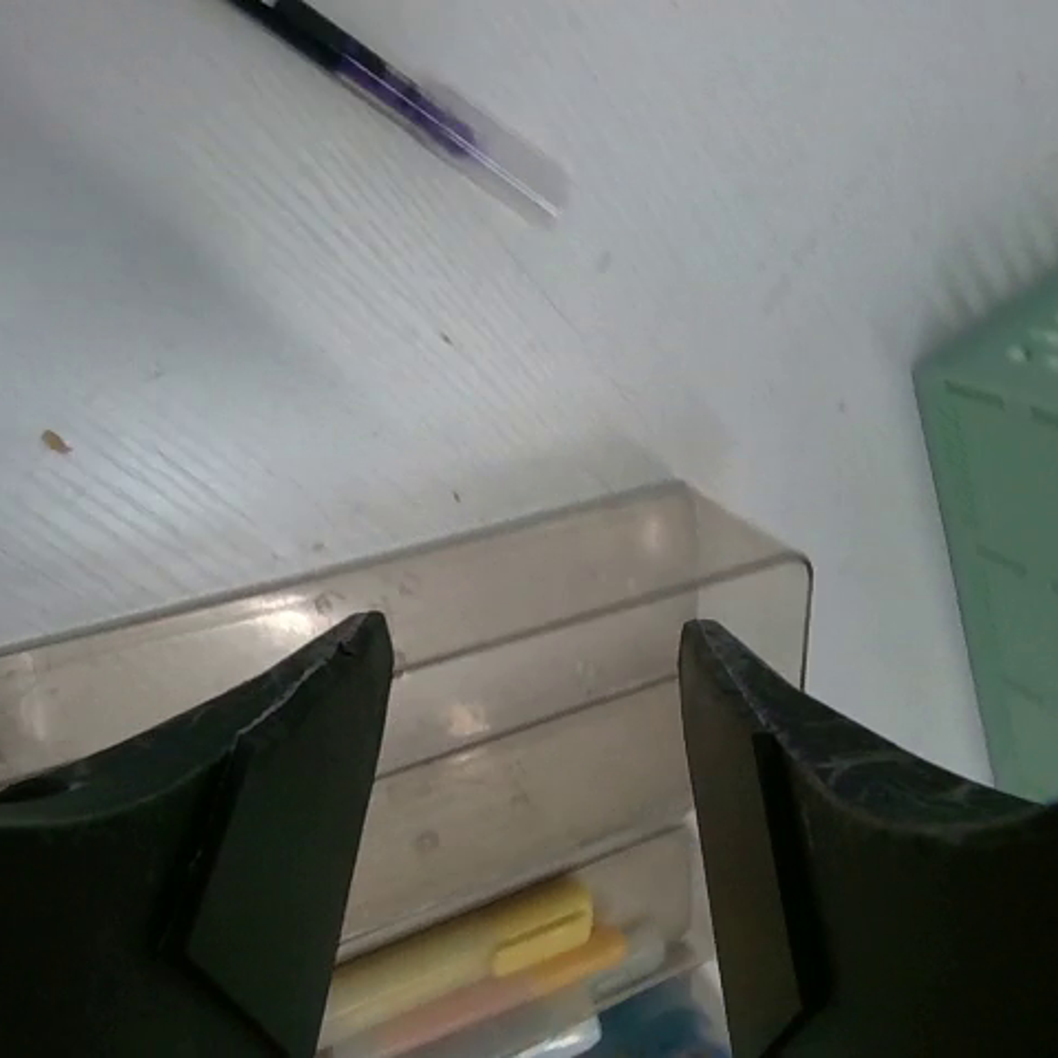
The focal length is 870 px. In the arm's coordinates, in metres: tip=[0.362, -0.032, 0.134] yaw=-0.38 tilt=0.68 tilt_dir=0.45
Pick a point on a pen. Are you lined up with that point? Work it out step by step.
Pen: at (406, 100)
Spot straight below the gripper: (353, 457)
Offset right in the picture ≈ 0.020 m
Offset up in the picture ≈ 0.091 m
Picture right, in the arm's axes = (cos(yaw), sin(yaw)) = (cos(-0.38), sin(-0.38)) = (0.929, -0.371)
Picture up, in the arm's axes = (-sin(yaw), cos(yaw)) = (0.371, 0.929)
Move = offset right × picture right + offset up × picture up = 0.020 × (0.929, -0.371) + 0.091 × (0.371, 0.929) = (0.052, 0.077) m
Goal = tip + move = (0.362, -0.032) + (0.052, 0.077) = (0.414, 0.045) m
Length of the move = √(0.052² + 0.077²) = 0.093 m
Lined up (within 0.02 m)? 0.093 ≥ 0.02, so no
